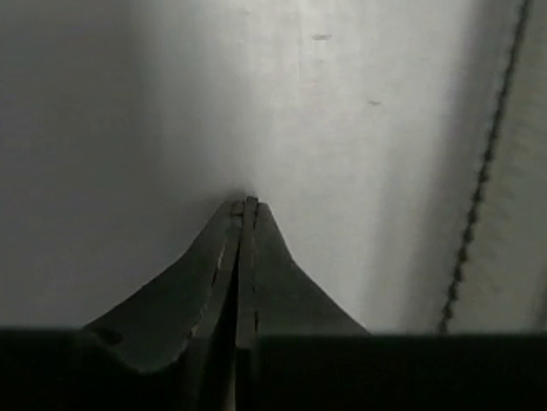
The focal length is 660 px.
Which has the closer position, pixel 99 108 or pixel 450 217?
pixel 99 108

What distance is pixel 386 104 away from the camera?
0.15m

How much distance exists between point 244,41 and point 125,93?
27mm

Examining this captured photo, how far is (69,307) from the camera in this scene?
0.490 feet

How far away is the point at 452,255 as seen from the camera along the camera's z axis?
6.38 inches

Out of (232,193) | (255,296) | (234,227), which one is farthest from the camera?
(232,193)

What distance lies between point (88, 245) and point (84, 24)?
0.157 feet

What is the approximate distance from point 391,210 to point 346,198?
0.46 inches

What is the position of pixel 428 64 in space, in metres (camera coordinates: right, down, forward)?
(0.035, -0.032, 0.145)

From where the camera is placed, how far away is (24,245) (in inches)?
5.62

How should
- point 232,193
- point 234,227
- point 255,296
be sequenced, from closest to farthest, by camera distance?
point 255,296
point 234,227
point 232,193

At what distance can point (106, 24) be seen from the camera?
130mm

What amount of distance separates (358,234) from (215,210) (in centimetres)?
3.4

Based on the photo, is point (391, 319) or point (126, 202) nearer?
point (126, 202)

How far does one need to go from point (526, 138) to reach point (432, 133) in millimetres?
20

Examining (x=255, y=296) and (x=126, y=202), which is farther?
(x=126, y=202)

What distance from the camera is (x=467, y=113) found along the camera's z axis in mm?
150

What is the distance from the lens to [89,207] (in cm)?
14.2

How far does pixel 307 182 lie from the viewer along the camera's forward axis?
149 mm

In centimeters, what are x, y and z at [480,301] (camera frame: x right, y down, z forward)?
(4.8, 2.2, 15.4)

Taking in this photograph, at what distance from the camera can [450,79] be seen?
0.481 ft

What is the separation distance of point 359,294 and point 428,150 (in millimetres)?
38

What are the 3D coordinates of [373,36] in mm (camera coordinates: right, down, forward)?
(22, -37, 140)
